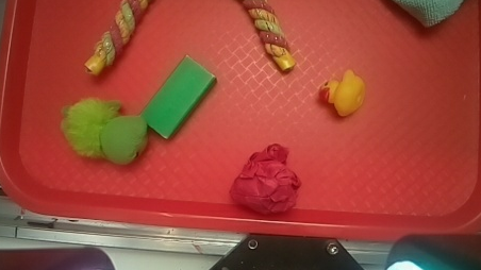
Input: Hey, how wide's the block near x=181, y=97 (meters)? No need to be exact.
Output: 0.03m.
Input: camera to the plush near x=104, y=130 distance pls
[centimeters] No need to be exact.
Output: 26cm.
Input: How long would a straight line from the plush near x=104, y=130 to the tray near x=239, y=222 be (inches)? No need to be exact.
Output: 5in.
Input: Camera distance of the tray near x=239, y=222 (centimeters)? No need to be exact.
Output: 27cm.
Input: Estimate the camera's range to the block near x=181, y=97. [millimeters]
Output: 272mm.
